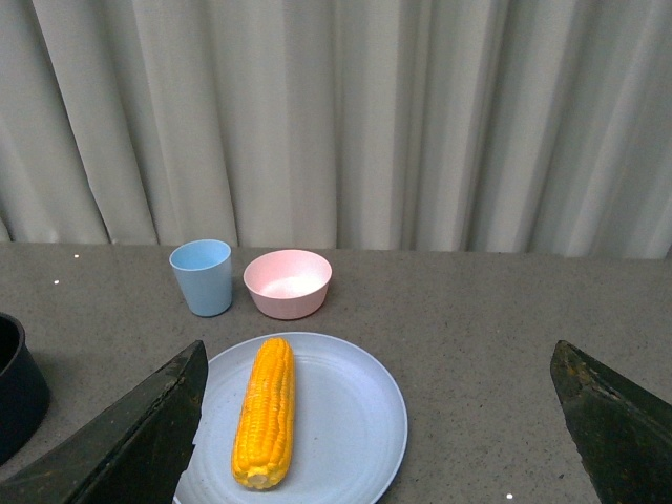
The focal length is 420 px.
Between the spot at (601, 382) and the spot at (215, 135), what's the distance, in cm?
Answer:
61.9 cm
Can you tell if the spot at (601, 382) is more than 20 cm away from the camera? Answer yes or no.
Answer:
no
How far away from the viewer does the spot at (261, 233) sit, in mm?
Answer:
710 mm
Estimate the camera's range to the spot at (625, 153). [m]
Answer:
0.616 m
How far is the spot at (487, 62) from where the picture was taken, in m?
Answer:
0.565 m
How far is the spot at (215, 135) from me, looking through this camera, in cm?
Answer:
61.9 cm
